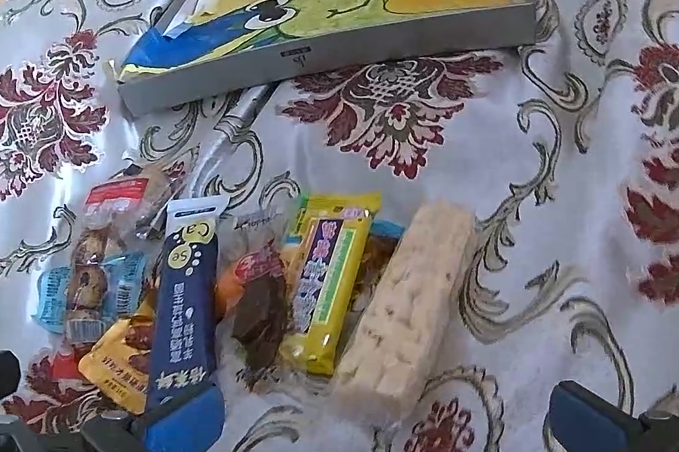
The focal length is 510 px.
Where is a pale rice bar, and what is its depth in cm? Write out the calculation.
Location: (412, 306)
Opposite edges: (371, 298), (446, 333)
Size in pixels = √((446 - 371)² + (333 - 298)²) = 83 px
Real size ≈ 4.0 cm
Depth = focal length × real size / size in pixels = 510 × 4.0 / 83 = 24.6 cm
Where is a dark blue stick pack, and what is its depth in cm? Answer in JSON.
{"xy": [189, 298], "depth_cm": 27.0}
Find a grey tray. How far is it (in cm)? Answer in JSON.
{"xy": [340, 44], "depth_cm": 35.2}
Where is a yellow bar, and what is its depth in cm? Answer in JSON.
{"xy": [330, 278], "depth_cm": 26.8}
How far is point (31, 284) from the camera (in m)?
0.31
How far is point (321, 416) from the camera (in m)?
0.22
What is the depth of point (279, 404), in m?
0.23
